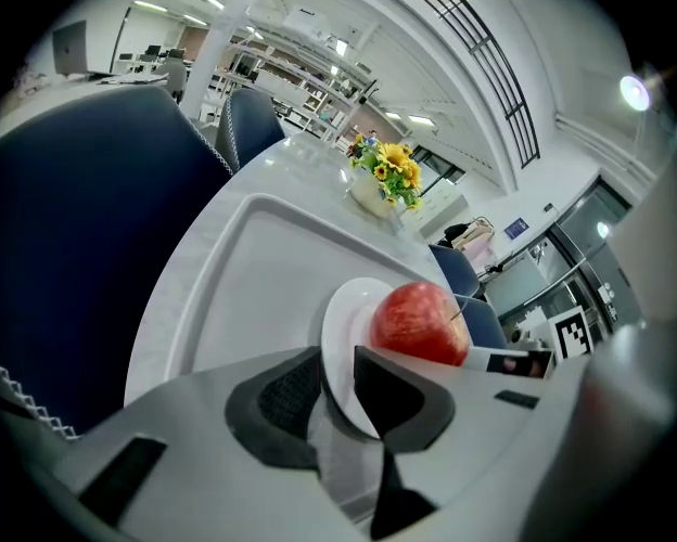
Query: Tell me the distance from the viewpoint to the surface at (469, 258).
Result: Approx. 278.3cm
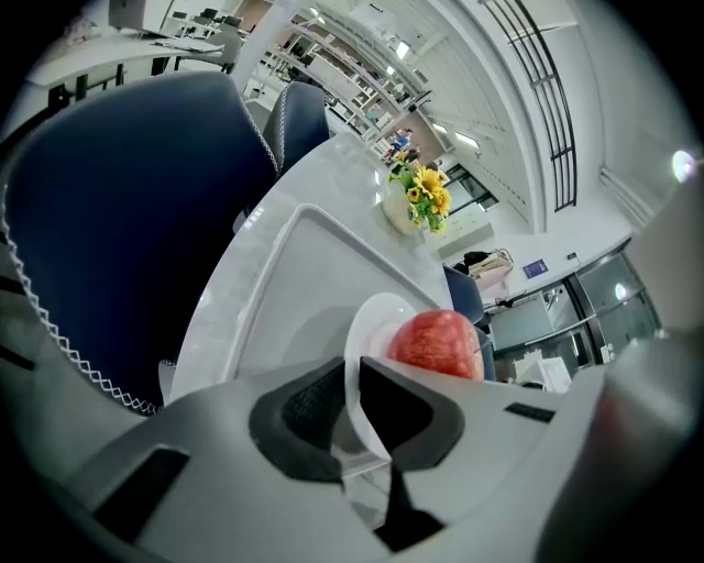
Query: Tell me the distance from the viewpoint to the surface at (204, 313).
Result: Approx. 9.9cm
